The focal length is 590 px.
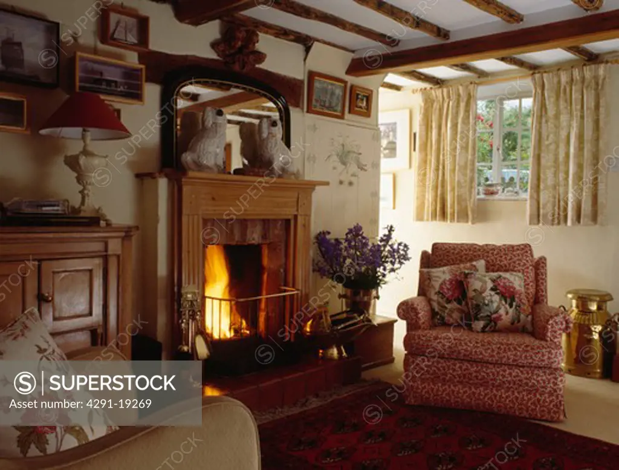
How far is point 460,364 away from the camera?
130 inches

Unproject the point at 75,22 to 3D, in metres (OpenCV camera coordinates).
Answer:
(-1.16, -1.06, 2.91)

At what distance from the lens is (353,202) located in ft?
14.9

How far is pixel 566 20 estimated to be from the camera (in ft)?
11.3

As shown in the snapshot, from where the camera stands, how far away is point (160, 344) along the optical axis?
3.10 metres

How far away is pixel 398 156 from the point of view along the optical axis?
5.82 meters

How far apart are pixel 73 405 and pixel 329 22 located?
305cm

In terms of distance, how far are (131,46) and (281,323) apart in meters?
1.94

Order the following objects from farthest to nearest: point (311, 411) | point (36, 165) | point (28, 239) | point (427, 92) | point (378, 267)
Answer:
point (427, 92) → point (378, 267) → point (311, 411) → point (36, 165) → point (28, 239)

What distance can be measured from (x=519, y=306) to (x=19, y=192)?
2793 mm

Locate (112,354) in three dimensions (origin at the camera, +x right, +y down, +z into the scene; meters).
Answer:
(-0.53, 0.32, 1.57)

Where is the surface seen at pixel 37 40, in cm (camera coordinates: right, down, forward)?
(-128, -91, 275)

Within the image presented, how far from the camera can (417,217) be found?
220 inches

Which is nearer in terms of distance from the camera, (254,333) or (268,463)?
(268,463)

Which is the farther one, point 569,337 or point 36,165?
point 569,337

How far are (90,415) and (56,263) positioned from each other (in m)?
1.40

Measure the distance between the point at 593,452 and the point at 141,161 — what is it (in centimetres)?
275

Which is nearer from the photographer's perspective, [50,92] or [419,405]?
[50,92]

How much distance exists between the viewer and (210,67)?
11.6 ft

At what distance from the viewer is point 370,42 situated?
13.7 ft

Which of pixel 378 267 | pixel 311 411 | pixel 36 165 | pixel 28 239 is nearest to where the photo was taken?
pixel 28 239

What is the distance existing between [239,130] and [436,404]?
6.69 feet

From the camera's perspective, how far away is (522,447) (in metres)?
2.85
